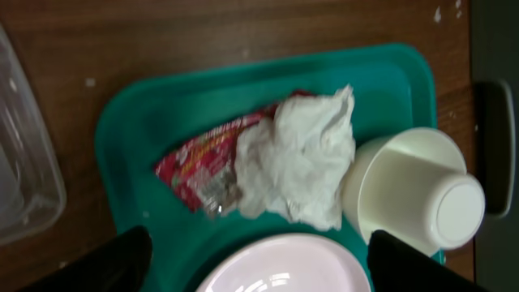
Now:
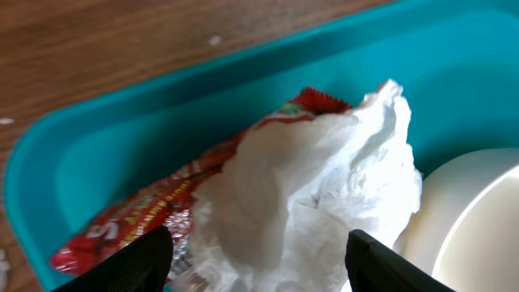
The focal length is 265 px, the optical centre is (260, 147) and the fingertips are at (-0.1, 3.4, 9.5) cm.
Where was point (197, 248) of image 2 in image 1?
[240, 168]
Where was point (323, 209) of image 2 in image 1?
[307, 156]
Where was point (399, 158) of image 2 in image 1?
[346, 130]
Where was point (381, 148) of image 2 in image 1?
[339, 122]
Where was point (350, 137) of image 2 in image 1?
[327, 111]
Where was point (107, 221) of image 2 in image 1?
[181, 147]
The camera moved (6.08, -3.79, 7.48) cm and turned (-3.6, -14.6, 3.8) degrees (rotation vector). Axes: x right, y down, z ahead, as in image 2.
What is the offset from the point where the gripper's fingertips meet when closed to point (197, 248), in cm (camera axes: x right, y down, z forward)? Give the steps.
Match in image 1: (240, 168)
Lens distortion: small
With the camera's turn undone = (240, 168) rotated by (3.6, 14.6, -3.8) degrees = (309, 150)
Disparity in x = 309 − 197 = 112 px
Pixels from centre = 309 − 260 = 49 px
Depth = (focal length × move right − pixels from centre × move ahead) ÷ disparity = (265 × 6.08 − 49 × 7.48) ÷ 112 = (1611.2 − 366.52) ÷ 112 = 1244.68 ÷ 112 = 11.1 cm
Right of the camera = (x − centre x) × depth ÷ focal length = (197 − 260) × 11.1 ÷ 265 = -2.6 cm
Down from the camera = (y − centre y) × depth ÷ focal length = (248 − 147) × 11.1 ÷ 265 = 4.2 cm
Offset = (right, down, depth) − fingertips = (-2.6, 4.2, 11.1) − (-0.1, 3.4, 9.5) = (-2.5, 0.8, 1.6) cm
Between the fingers? maybe
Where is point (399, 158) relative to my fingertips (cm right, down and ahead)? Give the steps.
Match in image 1: (346, 130)
Lens distortion: small
With the camera's turn undone = (346, 130) rotated by (3.6, 14.6, -3.8) degrees = (428, 101)
Disparity in y = 101 − 158 = -57 px
Pixels from centre = 101 − 147 = -46 px
Depth = (focal length × move down − pixels from centre × move ahead) ÷ disparity = (265 × (-3.79) − (-46) × 7.48) ÷ (-57) = (-1004.35 − (-344.08)) ÷ (-57) = -660.27 ÷ (-57) = 11.6 cm
Right of the camera = (x − centre x) × depth ÷ focal length = (399 − 260) × 11.6 ÷ 265 = 6.1 cm
Down from the camera = (y − centre y) × depth ÷ focal length = (158 − 147) × 11.6 ÷ 265 = 0.5 cm
Offset = (right, down, depth) − fingertips = (6.1, 0.5, 11.6) − (-0.1, 3.4, 9.5) = (6.2, -2.9, 2.1) cm
Between the fingers? no
